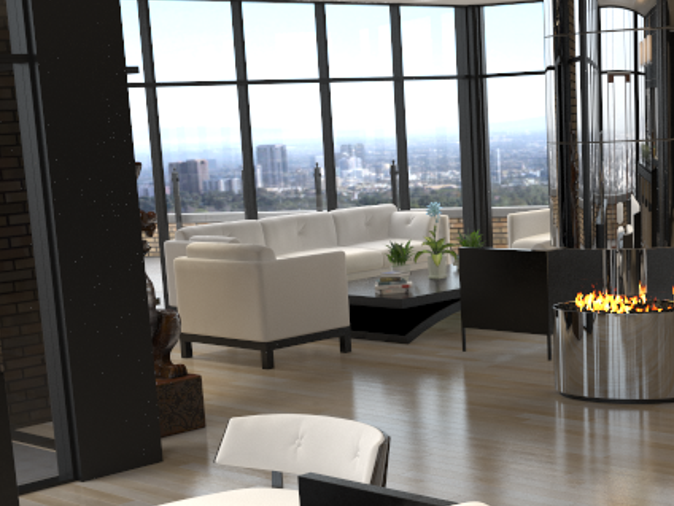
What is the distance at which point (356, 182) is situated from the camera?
13.8 m

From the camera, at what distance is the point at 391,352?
33.6 ft

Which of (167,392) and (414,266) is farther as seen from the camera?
(414,266)

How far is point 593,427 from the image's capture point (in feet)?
24.4

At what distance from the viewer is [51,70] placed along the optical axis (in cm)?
680

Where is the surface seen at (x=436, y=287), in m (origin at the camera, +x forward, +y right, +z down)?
(11.07, 0.78, 0.27)

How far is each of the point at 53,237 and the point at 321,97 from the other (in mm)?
6853

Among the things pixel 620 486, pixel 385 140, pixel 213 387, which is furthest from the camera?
pixel 385 140

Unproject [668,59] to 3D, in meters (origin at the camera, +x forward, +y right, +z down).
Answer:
(7.72, 1.80, -1.04)

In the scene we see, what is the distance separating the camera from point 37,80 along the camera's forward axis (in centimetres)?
677

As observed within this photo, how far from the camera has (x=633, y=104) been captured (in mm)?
7763

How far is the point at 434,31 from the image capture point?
1446 centimetres

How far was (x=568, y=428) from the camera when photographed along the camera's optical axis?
743cm

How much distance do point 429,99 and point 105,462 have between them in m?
8.12

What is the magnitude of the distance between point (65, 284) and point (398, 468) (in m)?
1.83

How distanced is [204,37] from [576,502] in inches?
293

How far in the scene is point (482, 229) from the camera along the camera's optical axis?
14.9 metres

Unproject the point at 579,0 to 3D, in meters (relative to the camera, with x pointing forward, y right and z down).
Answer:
(7.86, 1.33, -1.37)

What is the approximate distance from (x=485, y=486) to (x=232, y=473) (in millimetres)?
1320

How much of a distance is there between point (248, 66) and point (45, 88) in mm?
6158

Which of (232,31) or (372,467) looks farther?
(232,31)

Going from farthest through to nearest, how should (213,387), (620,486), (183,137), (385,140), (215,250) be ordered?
(385,140)
(183,137)
(215,250)
(213,387)
(620,486)

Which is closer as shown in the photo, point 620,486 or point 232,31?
point 620,486
